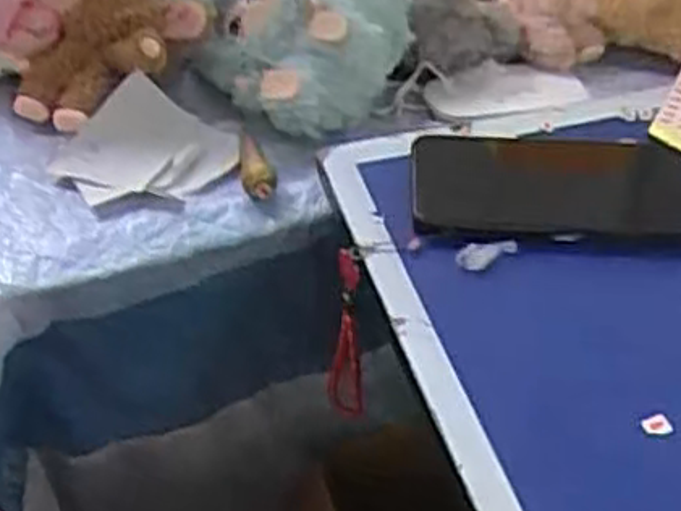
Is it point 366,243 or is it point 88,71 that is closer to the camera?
point 366,243

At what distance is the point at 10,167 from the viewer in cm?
62.7

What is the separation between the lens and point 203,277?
59.4cm

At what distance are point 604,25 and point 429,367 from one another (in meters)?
0.335

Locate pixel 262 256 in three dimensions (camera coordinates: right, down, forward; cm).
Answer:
(-4.7, 0.1, 61.4)

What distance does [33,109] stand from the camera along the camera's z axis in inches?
25.38

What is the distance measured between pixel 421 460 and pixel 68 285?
0.413m

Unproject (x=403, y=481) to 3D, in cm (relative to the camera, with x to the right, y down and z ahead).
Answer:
(5.7, 20.2, 90.1)

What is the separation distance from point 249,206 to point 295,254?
4.1cm

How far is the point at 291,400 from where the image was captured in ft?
2.286

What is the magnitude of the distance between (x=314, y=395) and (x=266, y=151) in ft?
0.567

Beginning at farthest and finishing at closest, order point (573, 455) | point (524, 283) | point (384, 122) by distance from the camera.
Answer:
1. point (384, 122)
2. point (524, 283)
3. point (573, 455)

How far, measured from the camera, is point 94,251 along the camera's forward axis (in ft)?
1.917

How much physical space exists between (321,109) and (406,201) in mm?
103

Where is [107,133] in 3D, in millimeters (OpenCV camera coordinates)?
(-145, -76, 635)

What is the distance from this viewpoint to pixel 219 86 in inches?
26.52

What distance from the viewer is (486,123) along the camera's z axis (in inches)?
25.08

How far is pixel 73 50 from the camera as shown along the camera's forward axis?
647 millimetres

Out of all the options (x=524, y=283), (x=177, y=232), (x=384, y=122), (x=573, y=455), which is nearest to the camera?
(x=573, y=455)

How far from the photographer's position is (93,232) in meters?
0.589

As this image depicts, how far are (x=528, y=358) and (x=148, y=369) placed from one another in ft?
0.805

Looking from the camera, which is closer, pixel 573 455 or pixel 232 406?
pixel 573 455

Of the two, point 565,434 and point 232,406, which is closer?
point 565,434
